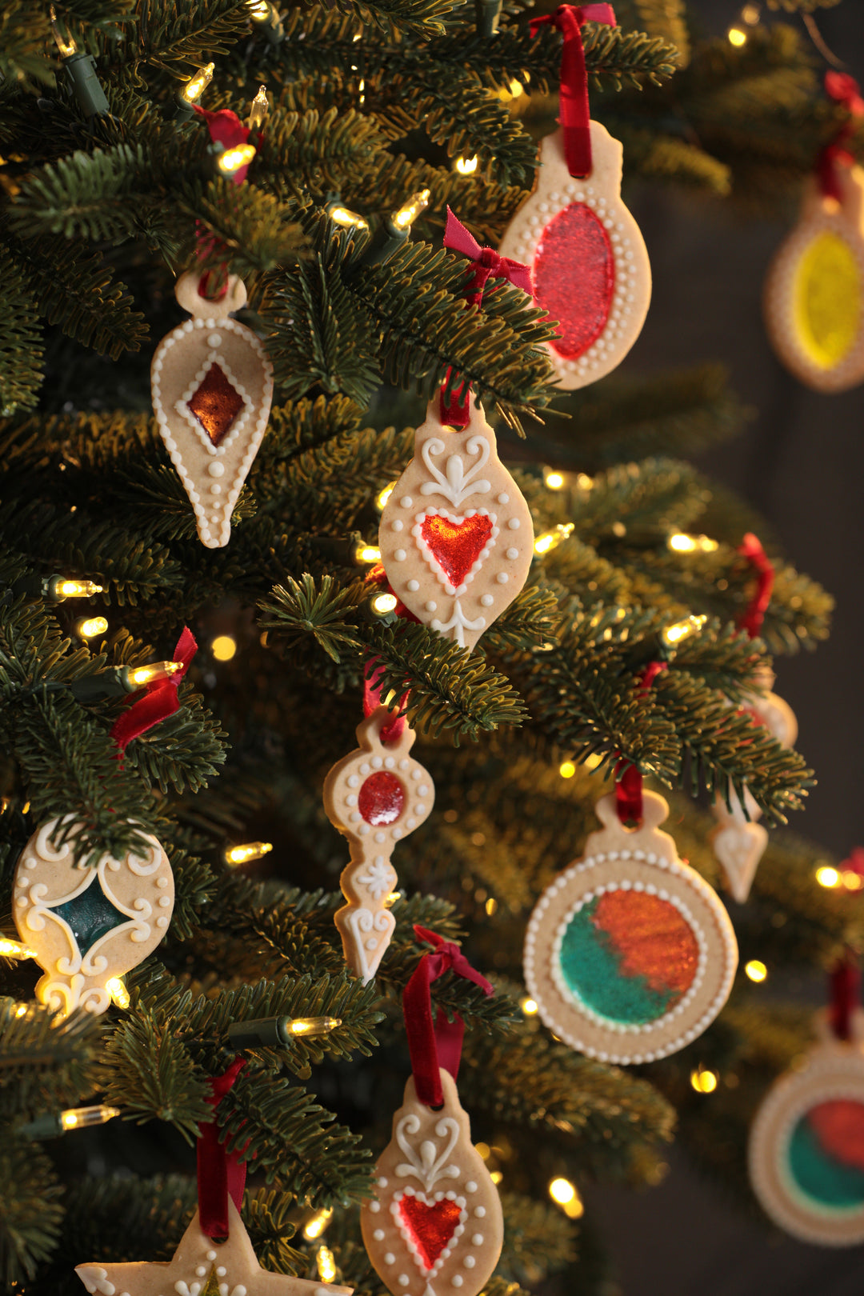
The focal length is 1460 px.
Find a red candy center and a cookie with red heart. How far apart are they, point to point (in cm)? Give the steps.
Red candy center: pixel (574, 278), depth ≈ 59.9 cm
Cookie with red heart: pixel (456, 529), depth ≈ 53.1 cm
Difference across the image ≈ 11.9 cm
Depth difference = 59.9 − 53.1 = 6.8 cm
Total distance = √(difference across the image² + depth difference²) = √(11.9² + 6.8²) = 13.7 cm
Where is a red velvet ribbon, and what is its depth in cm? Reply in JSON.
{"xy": [474, 298], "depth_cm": 52.4}
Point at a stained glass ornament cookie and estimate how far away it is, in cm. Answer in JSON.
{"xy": [629, 945], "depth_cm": 60.8}
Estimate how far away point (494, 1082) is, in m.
0.649
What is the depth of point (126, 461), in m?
0.585
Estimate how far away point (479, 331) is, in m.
0.506
